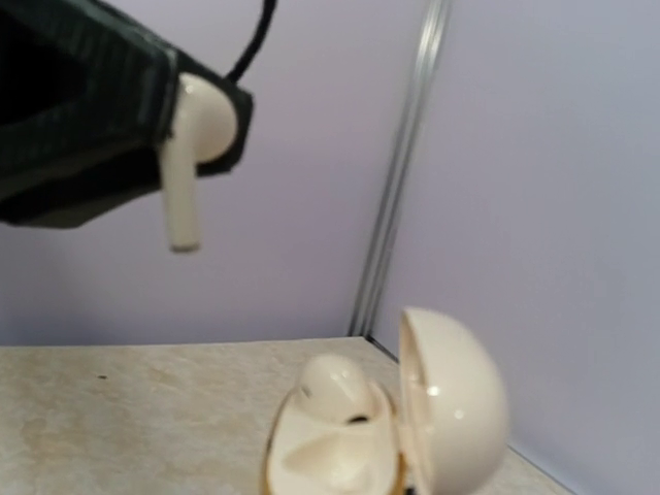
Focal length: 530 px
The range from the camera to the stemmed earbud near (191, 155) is 3 in.
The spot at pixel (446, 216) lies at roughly 34 in from the camera.
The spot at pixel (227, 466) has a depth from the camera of 21 in.
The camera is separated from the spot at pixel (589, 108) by 26 in.
